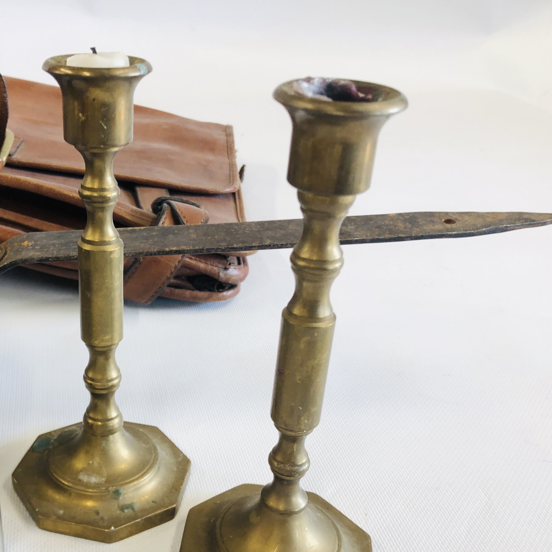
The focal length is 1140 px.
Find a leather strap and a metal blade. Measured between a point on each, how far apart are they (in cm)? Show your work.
Leather strap: pixel (162, 265), depth ≈ 52.4 cm
Metal blade: pixel (255, 235), depth ≈ 45.6 cm
Offset across the image ≈ 3.8 cm
Depth offset = 52.4 - 45.6 = 6.8 cm
Distance = sqrt(offset across the image^2 + depth offset^2) = sqrt(3.8^2 + 6.8^2) = 7.8 cm
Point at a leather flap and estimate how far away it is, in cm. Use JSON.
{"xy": [29, 113], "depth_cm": 68.7}
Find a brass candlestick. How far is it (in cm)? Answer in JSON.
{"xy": [282, 520], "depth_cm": 38.5}
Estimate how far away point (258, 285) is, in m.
0.594
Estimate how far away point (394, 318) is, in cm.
56.0
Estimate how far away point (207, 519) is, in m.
0.407
